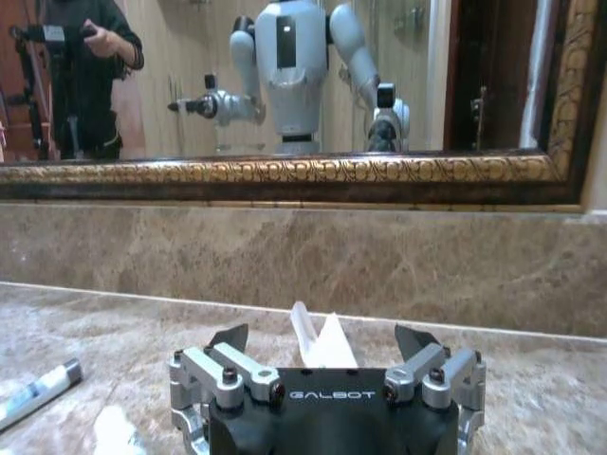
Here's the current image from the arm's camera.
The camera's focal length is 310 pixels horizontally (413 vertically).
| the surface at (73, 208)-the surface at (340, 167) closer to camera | the surface at (340, 167) |
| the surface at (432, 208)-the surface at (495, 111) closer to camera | the surface at (432, 208) |
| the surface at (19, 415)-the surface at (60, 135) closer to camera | the surface at (19, 415) |
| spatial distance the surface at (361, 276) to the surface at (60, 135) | 66 inches |
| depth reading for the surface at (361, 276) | 17 inches |
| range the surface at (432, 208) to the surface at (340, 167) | 5 inches |
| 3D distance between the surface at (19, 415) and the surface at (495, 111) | 57 inches |
